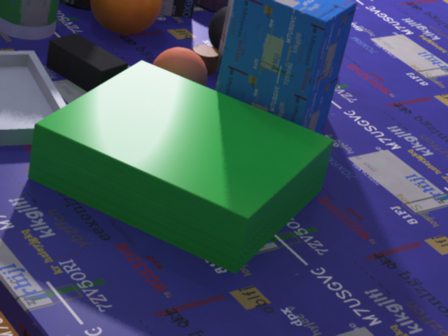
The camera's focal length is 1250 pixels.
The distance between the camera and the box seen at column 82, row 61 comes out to 122.8 cm.
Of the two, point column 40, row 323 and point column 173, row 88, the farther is point column 173, row 88.
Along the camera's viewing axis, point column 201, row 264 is 101.8 cm out.
